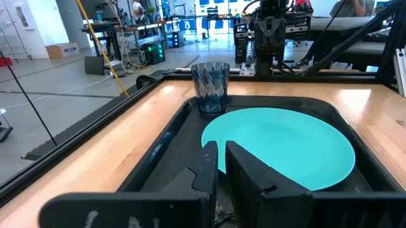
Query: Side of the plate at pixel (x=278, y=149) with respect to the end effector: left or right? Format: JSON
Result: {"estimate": "right"}
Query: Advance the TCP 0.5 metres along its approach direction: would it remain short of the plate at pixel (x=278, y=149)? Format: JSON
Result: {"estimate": false}
